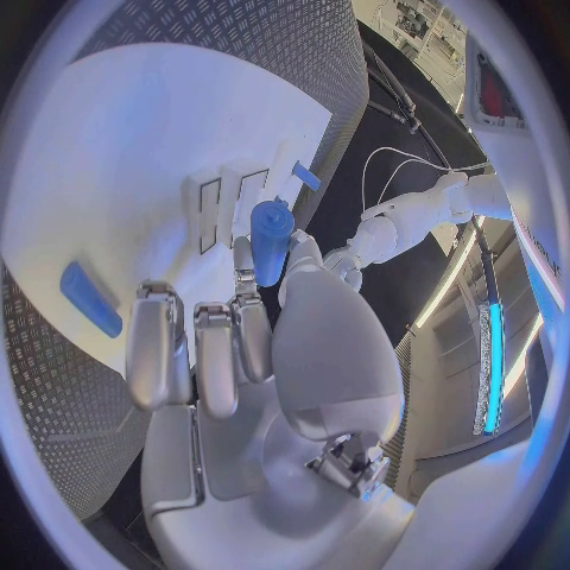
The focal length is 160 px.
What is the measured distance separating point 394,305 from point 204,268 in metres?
1.212

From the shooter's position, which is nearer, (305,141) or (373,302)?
(305,141)

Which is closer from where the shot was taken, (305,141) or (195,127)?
(195,127)

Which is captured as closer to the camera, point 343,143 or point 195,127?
point 195,127

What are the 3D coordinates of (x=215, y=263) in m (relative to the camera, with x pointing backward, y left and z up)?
(-0.181, 0.077, 0.020)

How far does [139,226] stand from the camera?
0.233 ft

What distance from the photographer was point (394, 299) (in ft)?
3.130

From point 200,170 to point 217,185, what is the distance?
16 millimetres

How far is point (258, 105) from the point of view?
95 mm

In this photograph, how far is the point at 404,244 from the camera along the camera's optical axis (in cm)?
31.6

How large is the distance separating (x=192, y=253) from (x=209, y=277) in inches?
2.17

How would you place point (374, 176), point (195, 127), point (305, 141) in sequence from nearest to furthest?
1. point (195, 127)
2. point (305, 141)
3. point (374, 176)

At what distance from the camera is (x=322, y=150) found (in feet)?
0.966

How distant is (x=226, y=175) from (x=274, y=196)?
12.5 centimetres

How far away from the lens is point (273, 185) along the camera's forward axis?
196 millimetres

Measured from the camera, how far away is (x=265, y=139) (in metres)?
0.129

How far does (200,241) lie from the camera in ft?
0.393

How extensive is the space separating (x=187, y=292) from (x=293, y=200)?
0.849ft

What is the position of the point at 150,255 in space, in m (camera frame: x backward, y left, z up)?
(-0.090, 0.091, 0.016)

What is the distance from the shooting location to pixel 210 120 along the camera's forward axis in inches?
2.91

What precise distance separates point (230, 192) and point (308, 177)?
0.436 feet

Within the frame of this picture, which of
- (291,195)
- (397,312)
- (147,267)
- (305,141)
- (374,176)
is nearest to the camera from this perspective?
(147,267)

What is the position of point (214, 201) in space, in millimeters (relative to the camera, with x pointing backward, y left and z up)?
(-107, 49, 49)
